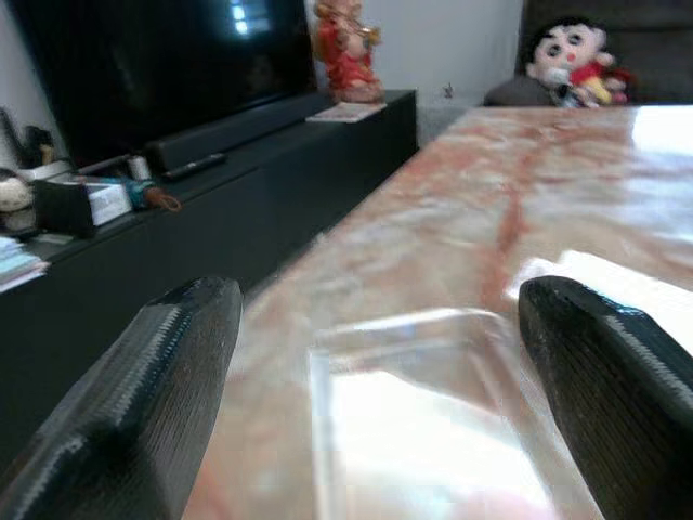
**Question:** Tell me the distance between the point at (579, 349) and the point at (652, 354). Measure in centimetres. Reply in plain English.
**Answer:** Taking depth into account, the point at (579, 349) and the point at (652, 354) are 1.3 cm apart.

**Question:** Estimate the distance from the camera to the point at (579, 349). Measure in centimetres. Reply in plain English.
**Answer:** The range from the camera to the point at (579, 349) is 7.5 cm.

**Question:** From this vantage point, how far off is the point at (674, 301) (centimetres)? Reply in plain English.
**Answer:** The point at (674, 301) lies at roughly 23.9 cm from the camera.

